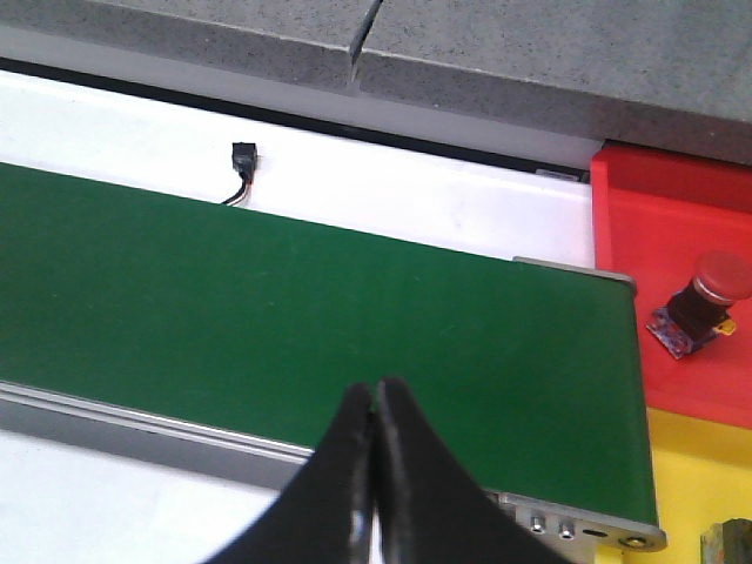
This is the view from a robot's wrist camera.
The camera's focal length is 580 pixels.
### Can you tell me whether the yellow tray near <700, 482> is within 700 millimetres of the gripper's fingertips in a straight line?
Yes.

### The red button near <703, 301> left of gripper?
No.

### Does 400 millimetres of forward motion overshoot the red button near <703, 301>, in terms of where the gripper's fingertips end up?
Yes.

